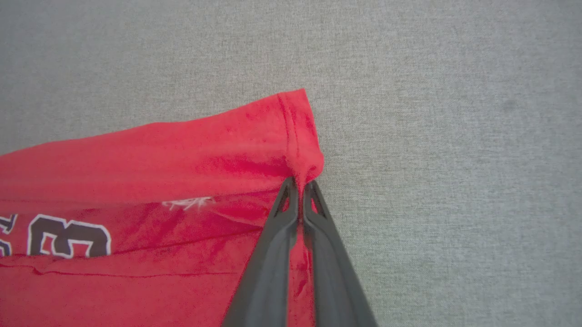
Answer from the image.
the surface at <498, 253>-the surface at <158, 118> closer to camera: the surface at <498, 253>
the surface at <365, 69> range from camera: 0.159 metres
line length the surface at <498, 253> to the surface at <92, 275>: 0.256 metres
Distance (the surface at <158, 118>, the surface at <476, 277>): 0.236 metres
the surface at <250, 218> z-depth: 0.133 metres
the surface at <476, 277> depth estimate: 0.127 metres
